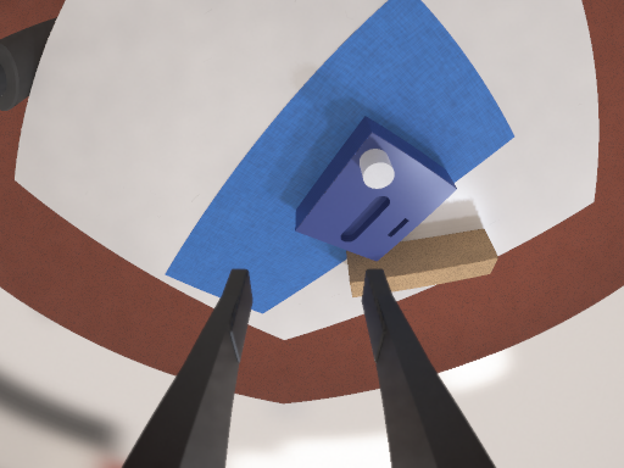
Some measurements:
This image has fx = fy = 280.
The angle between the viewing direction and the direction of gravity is 47 deg.
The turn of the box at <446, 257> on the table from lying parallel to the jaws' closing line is 12 deg.
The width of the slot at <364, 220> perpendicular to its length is 19 mm.
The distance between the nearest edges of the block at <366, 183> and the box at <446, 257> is 9 mm.
